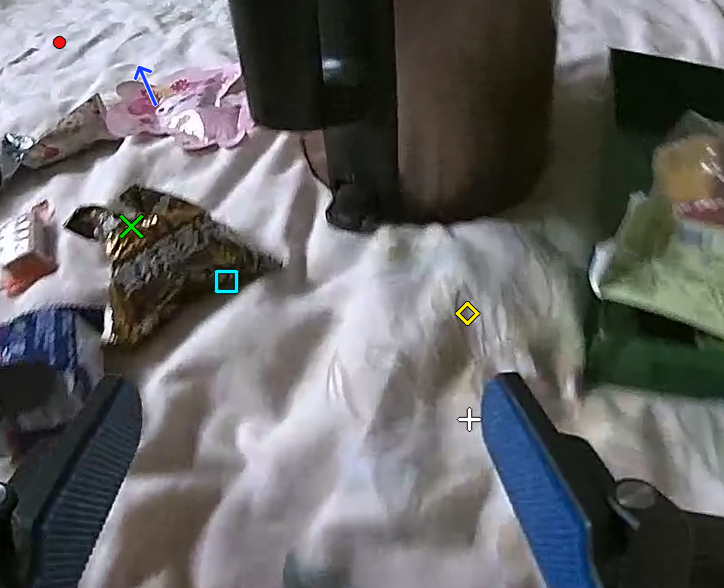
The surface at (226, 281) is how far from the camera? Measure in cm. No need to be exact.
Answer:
25
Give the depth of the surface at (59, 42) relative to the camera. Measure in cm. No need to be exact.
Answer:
47
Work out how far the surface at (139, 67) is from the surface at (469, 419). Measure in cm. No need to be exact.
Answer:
38
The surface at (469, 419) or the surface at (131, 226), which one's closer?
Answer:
surface at (469, 419)
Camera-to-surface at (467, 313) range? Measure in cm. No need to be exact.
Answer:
23
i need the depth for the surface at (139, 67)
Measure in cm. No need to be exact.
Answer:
41
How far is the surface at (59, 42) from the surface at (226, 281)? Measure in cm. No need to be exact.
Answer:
41
